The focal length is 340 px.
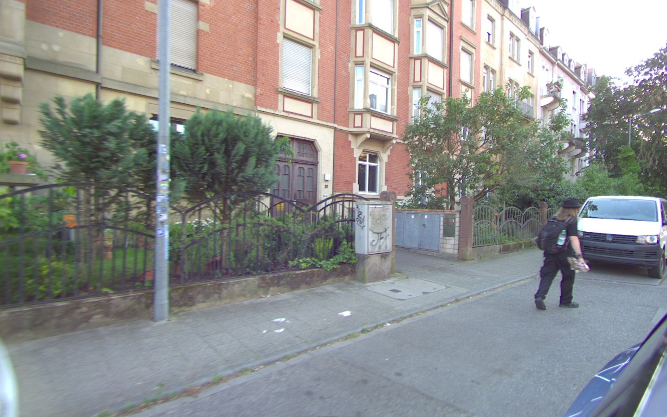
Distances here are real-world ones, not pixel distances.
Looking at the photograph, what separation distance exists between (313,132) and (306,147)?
66 centimetres

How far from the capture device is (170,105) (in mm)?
4338

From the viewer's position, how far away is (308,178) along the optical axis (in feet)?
45.5

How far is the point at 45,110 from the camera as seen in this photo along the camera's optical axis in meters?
4.14

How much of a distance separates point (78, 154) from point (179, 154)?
1093mm

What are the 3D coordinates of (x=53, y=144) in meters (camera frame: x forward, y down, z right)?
(3.99, -0.67, -3.19)

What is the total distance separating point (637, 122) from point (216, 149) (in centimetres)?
3625

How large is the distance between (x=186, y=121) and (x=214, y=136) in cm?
44

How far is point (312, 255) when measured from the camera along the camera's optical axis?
20.8ft

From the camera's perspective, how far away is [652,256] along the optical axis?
7956 mm

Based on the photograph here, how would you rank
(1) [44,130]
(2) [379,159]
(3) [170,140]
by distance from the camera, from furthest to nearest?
(2) [379,159]
(3) [170,140]
(1) [44,130]

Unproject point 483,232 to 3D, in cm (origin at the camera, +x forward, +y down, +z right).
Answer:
(1166, 90, 520)

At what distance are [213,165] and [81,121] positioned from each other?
1.58 m

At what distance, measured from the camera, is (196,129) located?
471 centimetres

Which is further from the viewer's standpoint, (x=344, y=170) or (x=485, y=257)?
(x=344, y=170)

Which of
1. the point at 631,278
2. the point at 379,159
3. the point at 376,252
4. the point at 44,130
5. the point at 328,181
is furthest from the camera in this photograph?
the point at 379,159

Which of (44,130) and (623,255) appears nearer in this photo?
(44,130)

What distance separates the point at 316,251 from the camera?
6.50 metres

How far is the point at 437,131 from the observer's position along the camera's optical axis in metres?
11.2

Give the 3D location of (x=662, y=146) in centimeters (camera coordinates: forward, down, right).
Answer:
(2610, -424, 2522)

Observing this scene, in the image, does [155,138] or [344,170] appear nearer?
[155,138]

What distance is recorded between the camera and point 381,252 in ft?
21.9

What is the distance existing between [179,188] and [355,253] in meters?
3.53
